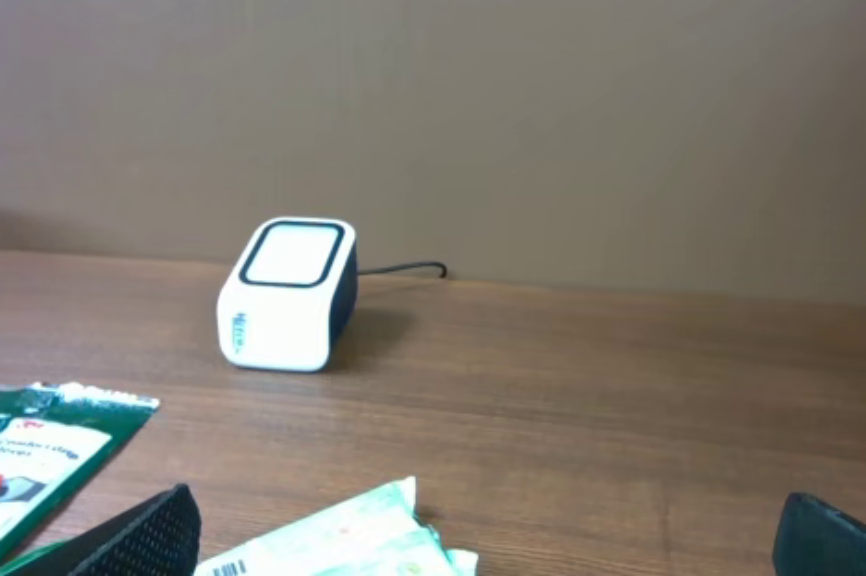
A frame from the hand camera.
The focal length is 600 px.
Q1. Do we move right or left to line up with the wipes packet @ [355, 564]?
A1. Left

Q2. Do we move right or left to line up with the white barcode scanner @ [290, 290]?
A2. Left

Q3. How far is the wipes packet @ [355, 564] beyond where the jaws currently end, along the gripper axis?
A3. Approximately 12.1 centimetres

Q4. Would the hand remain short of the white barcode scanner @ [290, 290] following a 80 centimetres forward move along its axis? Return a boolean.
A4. False

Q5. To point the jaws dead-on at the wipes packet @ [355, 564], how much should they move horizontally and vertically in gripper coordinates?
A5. Left by 6.0 centimetres / down by 14.6 centimetres

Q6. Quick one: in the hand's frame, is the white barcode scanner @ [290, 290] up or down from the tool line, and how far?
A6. Down by 11.0 centimetres

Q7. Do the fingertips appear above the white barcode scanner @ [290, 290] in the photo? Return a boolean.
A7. False

